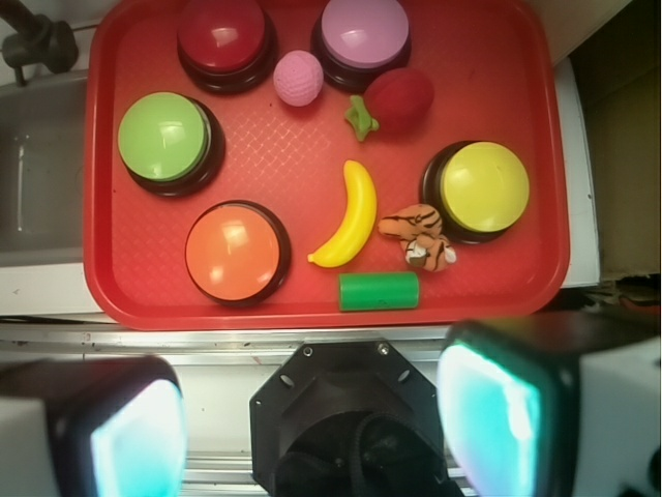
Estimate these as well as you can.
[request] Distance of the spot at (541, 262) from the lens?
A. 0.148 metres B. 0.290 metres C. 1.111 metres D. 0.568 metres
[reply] B
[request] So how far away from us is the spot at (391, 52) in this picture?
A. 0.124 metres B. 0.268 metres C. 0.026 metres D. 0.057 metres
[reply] B
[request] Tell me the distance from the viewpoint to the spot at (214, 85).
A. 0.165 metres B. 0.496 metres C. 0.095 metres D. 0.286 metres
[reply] D
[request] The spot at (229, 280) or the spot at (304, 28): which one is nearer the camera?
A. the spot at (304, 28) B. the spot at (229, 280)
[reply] B
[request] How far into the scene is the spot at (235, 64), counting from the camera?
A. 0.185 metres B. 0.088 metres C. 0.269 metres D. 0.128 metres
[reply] C
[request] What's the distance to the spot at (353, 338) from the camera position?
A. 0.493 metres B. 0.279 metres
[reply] B
